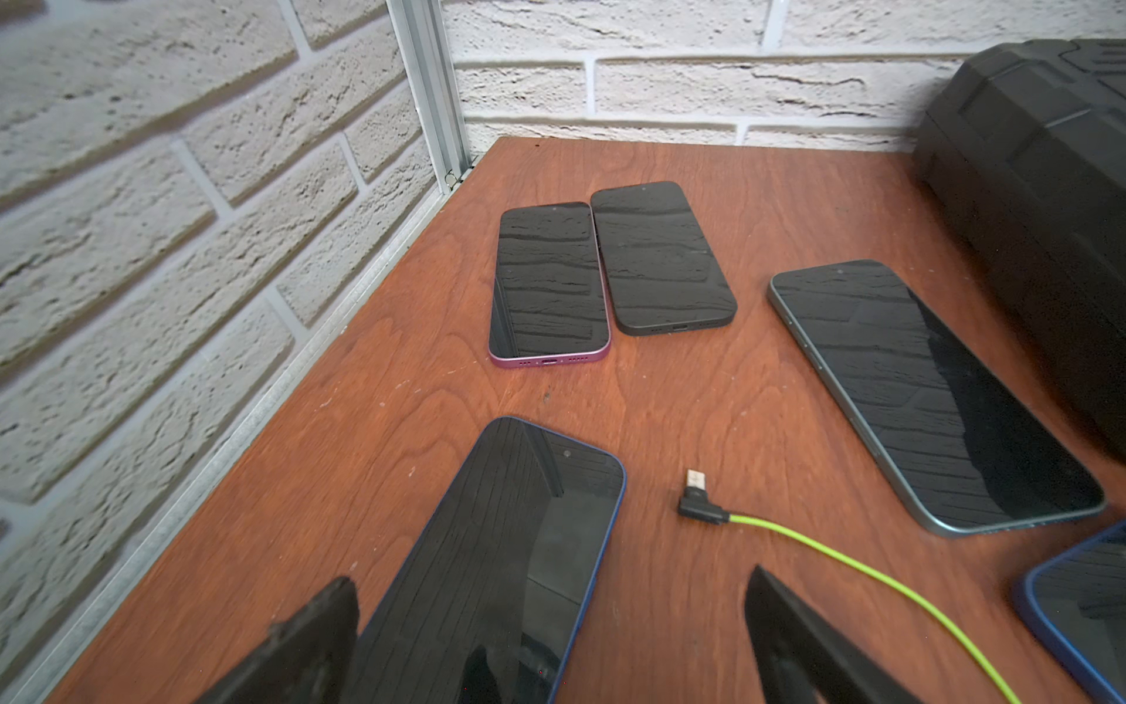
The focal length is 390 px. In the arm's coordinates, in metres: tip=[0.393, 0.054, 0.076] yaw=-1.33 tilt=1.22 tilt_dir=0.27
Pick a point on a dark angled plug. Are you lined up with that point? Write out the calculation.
Dark angled plug: pixel (700, 506)
Going straight down, the gripper lands at: (570, 638)
Error right in the image ≈ 0.056 m
Error up in the image ≈ 0.043 m
Image right, in the arm's axes = (cos(yaw), sin(yaw)) = (cos(-1.33), sin(-1.33)) = (0.238, -0.971)
Image up, in the arm's axes = (-sin(yaw), cos(yaw)) = (0.971, 0.238)
Move = error right · image right + error up · image up = 0.056 · (0.238, -0.971) + 0.043 · (0.971, 0.238) = (0.055, -0.044) m
New position = tip + move = (0.393, 0.054) + (0.055, -0.044) = (0.448, 0.010) m
Length of the move = √(0.055² + (-0.044)²) = 0.070 m
Lined up (within 0.02 m)? 0.070 ≥ 0.02, so no
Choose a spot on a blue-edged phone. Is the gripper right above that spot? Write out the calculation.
Blue-edged phone: pixel (505, 548)
Going straight down, the gripper lands at: (570, 638)
Error right in the image ≈ -0.025 m
Error up in the image ≈ 0.031 m
Image right, in the arm's axes = (cos(yaw), sin(yaw)) = (cos(-1.33), sin(-1.33)) = (0.238, -0.971)
Image up, in the arm's axes = (-sin(yaw), cos(yaw)) = (0.971, 0.238)
Move = error right · image right + error up · image up = -0.025 · (0.238, -0.971) + 0.031 · (0.971, 0.238) = (0.024, 0.032) m
New position = tip + move = (0.393, 0.054) + (0.024, 0.032) = (0.417, 0.086) m
Length of the move = √(0.024² + 0.032²) = 0.040 m
Lined up (within 0.02 m)? 0.040 ≥ 0.02, so no
